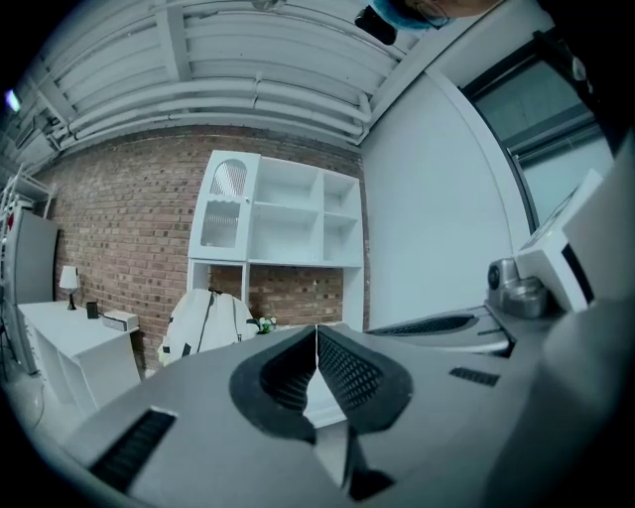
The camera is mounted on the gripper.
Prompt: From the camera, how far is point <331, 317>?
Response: about 114.8 centimeters

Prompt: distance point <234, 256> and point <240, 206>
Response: about 26.1 centimeters

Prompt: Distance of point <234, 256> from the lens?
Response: about 67.9 centimeters

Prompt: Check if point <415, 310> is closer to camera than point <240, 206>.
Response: no

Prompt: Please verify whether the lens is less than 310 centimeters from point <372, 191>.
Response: yes

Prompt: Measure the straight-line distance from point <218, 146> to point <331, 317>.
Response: about 174.1 centimeters

